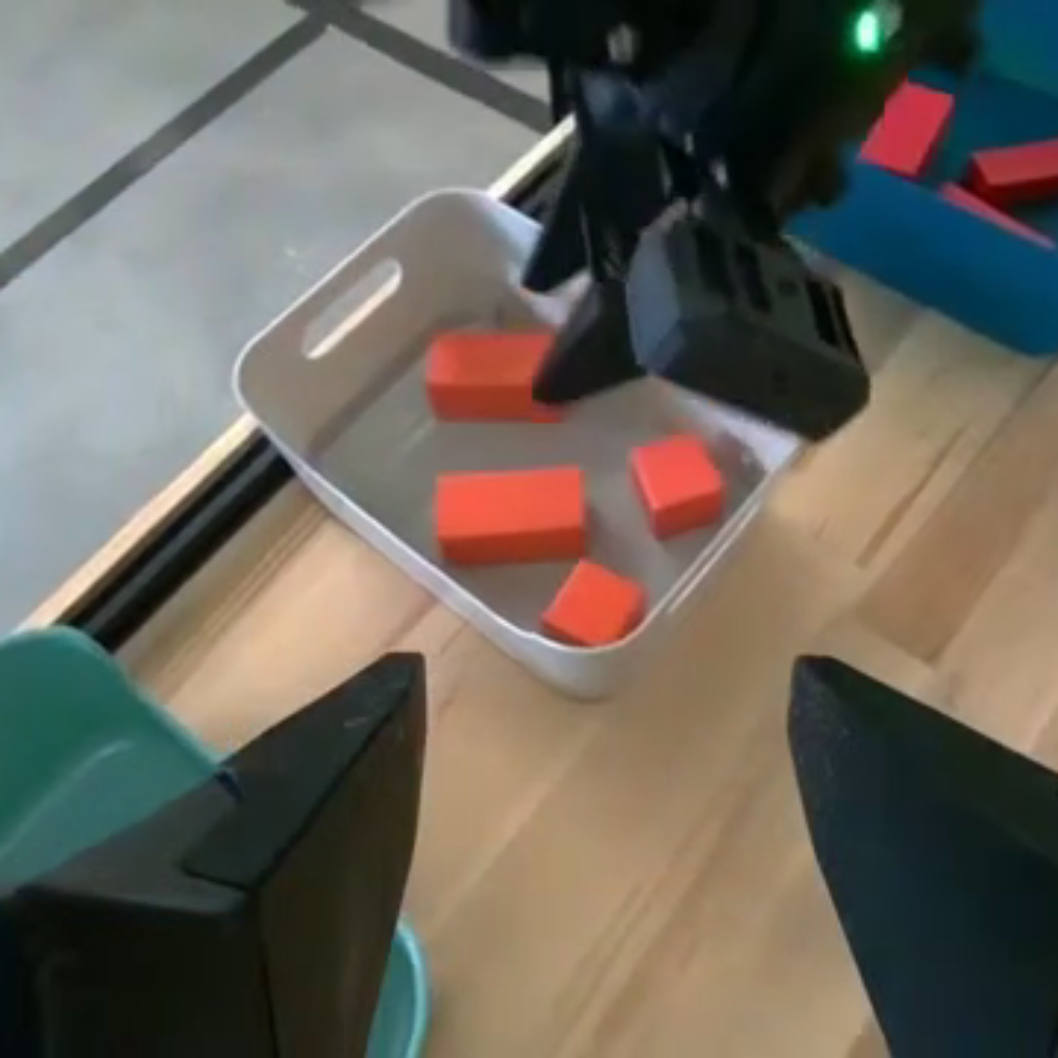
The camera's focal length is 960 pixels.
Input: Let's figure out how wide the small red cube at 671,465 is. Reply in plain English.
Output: Best guess: 3.2 cm.
